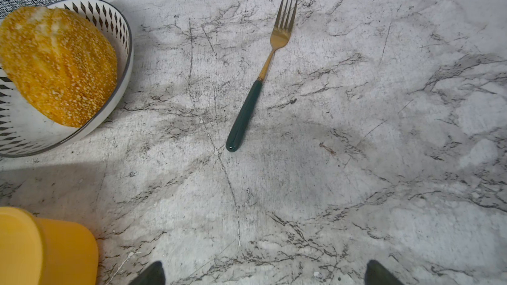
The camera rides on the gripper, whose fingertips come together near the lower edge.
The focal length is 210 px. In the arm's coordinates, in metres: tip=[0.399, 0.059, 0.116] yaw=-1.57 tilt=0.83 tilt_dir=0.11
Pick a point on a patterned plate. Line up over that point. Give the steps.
Patterned plate: pixel (21, 129)
Where the gripper would land: (279, 258)
Offset right in the image: about -0.316 m
Offset up in the image: about 0.130 m
Image right, in the arm's axes = (cos(yaw), sin(yaw)) = (cos(-1.57), sin(-1.57)) = (0.001, -1.000)
Image up, in the arm's axes = (-sin(yaw), cos(yaw)) = (1.000, 0.001)
Move = offset right * image right + offset up * image up = -0.316 * (0.001, -1.000) + 0.130 * (1.000, 0.001) = (0.130, 0.316) m
Goal = tip + move = (0.399, 0.059) + (0.130, 0.316) = (0.529, 0.375) m
Distance to move = sqrt(0.130^2 + 0.316^2) = 0.342 m
Lined up before moving (within 0.02 m)? 0.342 >= 0.02, so no
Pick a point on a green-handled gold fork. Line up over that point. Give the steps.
Green-handled gold fork: pixel (284, 26)
Where the gripper would land: (279, 258)
Offset right in the image: about 0.010 m
Offset up in the image: about 0.256 m
Image right, in the arm's axes = (cos(yaw), sin(yaw)) = (cos(-1.57), sin(-1.57)) = (0.001, -1.000)
Image up, in the arm's axes = (-sin(yaw), cos(yaw)) = (1.000, 0.001)
Move = offset right * image right + offset up * image up = 0.010 * (0.001, -1.000) + 0.256 * (1.000, 0.001) = (0.256, -0.010) m
Goal = tip + move = (0.399, 0.059) + (0.256, -0.010) = (0.655, 0.049) m
Distance to move = sqrt(0.256^2 + (-0.010)^2) = 0.256 m
Lined up before moving (within 0.02 m)? 0.256 >= 0.02, so no
